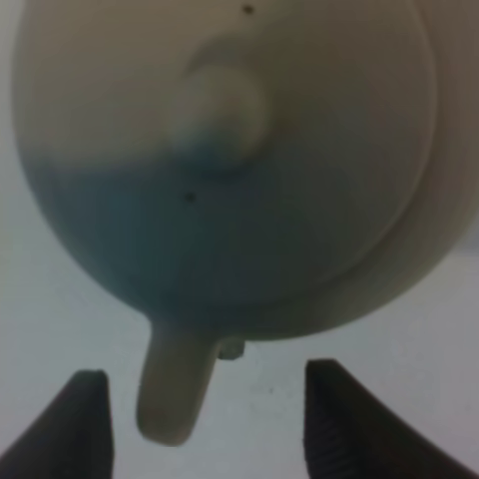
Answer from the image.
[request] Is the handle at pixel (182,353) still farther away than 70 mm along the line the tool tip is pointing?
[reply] no
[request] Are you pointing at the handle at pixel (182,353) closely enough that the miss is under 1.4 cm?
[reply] no
